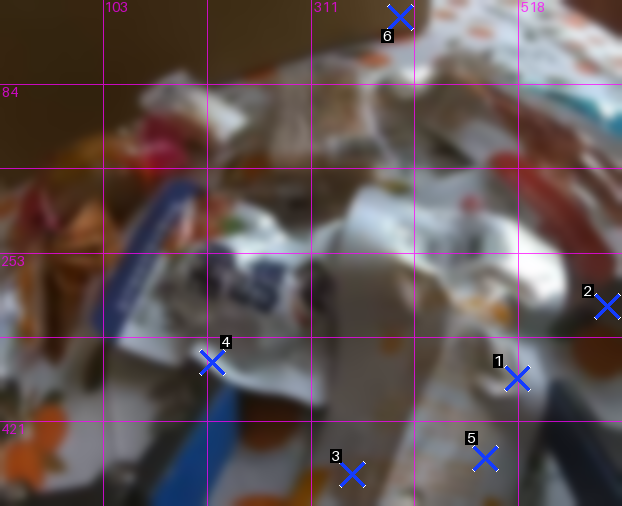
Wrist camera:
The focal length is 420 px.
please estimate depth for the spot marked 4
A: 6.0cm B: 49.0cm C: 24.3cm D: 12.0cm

D: 12.0cm

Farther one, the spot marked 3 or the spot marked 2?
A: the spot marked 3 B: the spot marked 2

B: the spot marked 2

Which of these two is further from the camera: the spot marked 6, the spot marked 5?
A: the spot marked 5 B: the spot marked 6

B: the spot marked 6

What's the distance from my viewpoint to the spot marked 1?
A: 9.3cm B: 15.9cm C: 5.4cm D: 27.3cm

A: 9.3cm

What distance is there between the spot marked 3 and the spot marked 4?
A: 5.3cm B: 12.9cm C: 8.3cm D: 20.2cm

A: 5.3cm

